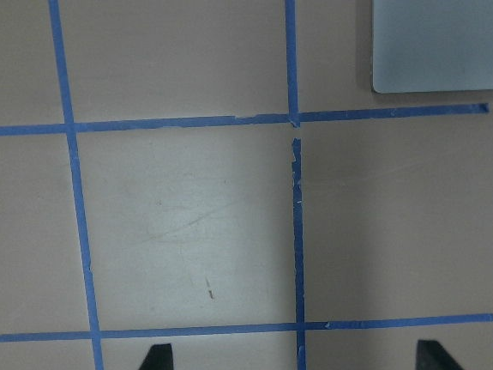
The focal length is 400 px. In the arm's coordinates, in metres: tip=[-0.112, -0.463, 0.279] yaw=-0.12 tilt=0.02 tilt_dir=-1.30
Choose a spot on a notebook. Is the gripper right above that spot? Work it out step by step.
Notebook: at (452, 42)
Spot straight below the gripper: (272, 224)
Offset right in the image: about 0.187 m
Offset up in the image: about 0.189 m
Image right, in the arm's axes = (cos(yaw), sin(yaw)) = (cos(-0.12), sin(-0.12)) = (0.993, -0.120)
Image up, in the arm's axes = (-sin(yaw), cos(yaw)) = (0.120, 0.993)
Move = offset right * image right + offset up * image up = 0.187 * (0.993, -0.120) + 0.189 * (0.120, 0.993) = (0.208, 0.165) m
New position = tip + move = (-0.112, -0.463) + (0.208, 0.165) = (0.096, -0.298) m
Distance to move = sqrt(0.208^2 + 0.165^2) = 0.265 m
Lined up (within 0.02 m)? 0.265 >= 0.02, so no
